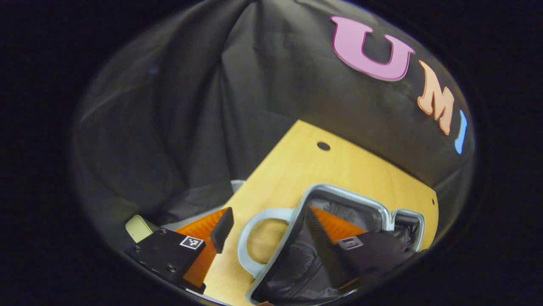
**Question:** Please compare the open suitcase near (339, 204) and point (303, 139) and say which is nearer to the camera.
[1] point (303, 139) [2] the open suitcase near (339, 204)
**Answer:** 2

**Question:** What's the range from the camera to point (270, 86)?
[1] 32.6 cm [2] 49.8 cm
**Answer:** 2

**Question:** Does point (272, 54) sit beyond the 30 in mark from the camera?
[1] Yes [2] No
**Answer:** 2

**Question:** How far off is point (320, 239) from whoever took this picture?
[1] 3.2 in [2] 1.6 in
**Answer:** 1

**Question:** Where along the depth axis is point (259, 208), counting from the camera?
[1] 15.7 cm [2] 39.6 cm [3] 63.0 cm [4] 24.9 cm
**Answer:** 4

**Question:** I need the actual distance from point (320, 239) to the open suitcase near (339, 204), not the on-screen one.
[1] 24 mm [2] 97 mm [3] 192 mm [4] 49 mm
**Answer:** 3

